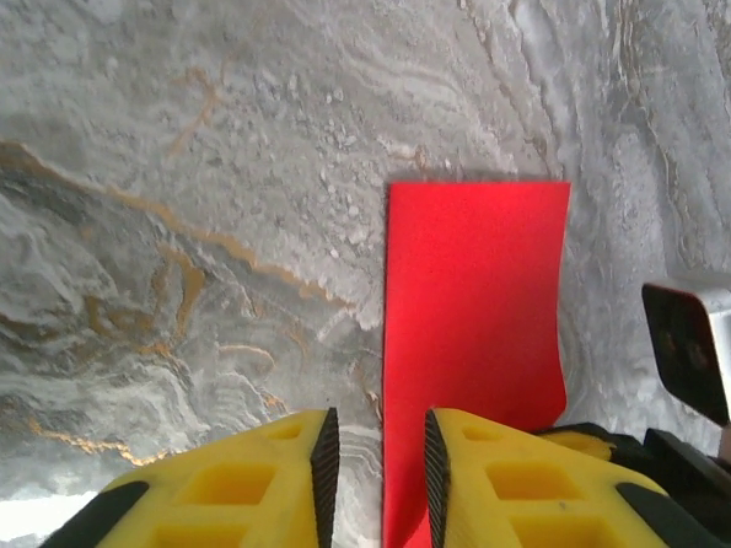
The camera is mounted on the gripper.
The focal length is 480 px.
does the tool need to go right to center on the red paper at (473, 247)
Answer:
Yes.
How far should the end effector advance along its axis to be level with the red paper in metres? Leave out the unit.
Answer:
0.087
